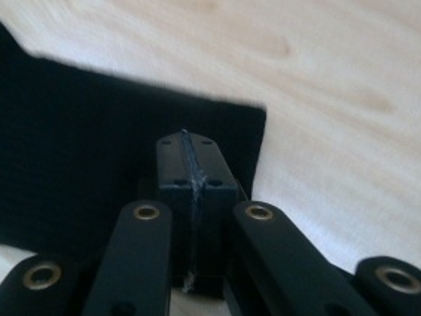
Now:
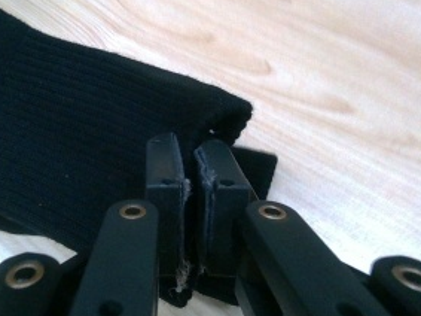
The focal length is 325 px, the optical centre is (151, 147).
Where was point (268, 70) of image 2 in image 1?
[286, 51]
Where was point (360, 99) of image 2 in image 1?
[399, 93]
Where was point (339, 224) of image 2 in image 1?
hidden
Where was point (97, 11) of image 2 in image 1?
out of view
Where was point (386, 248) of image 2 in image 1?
out of view
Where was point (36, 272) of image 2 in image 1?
on the gripper
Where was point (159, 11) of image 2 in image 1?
out of view
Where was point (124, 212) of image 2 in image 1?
on the gripper
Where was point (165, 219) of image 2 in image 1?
on the gripper
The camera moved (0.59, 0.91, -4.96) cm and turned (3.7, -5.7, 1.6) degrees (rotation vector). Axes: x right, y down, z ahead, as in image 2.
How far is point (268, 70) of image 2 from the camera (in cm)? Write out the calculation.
In image 1: (286, 51)
Lens distortion: small
Corrected for the turn = (286, 51) rotated by (-3.7, 5.7, -1.6) degrees = (320, 65)
Shift in x = 320 - 268 = 52 px
Pixels from centre = 320 - 151 = 169 px
Depth = (focal length · move right - pixels from centre · move ahead) / shift = (325 · 0.59 - 169 · (-4.96)) / 52 = (191.75 - (-838.24)) / 52 = 1029.99 / 52 = 19.8 cm
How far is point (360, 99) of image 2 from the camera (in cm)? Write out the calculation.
In image 1: (399, 93)
Lens distortion: small
Corrected for the turn = (399, 93) rotated by (-3.7, 5.7, -1.6) degrees = (450, 103)
Shift in x = 450 - 360 = 90 px
Pixels from centre = 450 - 151 = 299 px
Depth = (focal length · move right - pixels from centre · move ahead) / shift = (325 · 0.59 - 299 · (-4.96)) / 90 = (191.75 - (-1483.04)) / 90 = 1674.79 / 90 = 18.6 cm
